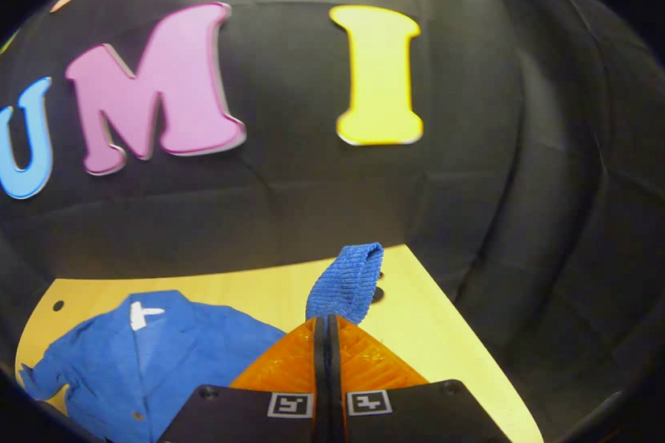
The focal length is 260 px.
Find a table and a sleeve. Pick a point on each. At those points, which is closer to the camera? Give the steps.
Table: pixel (441, 337), depth ≈ 37.0 cm
Sleeve: pixel (349, 282), depth ≈ 16.3 cm
Depths: 16.3 < 37.0
Closer: sleeve
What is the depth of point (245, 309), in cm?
47.8
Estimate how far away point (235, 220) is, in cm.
50.9
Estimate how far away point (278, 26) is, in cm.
31.1
